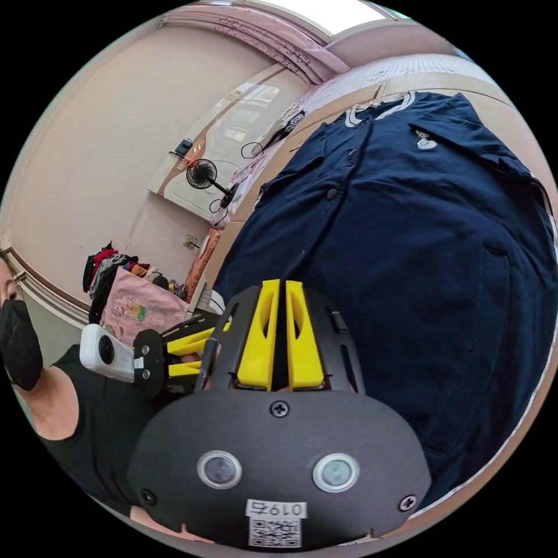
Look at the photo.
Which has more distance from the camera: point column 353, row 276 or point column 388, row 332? point column 353, row 276
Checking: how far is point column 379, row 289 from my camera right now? 17.6 cm
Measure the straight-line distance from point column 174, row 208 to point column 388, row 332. 213.1 cm
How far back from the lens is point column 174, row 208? 153.1 cm
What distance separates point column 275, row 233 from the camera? 40.4 cm
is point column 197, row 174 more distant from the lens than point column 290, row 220 yes
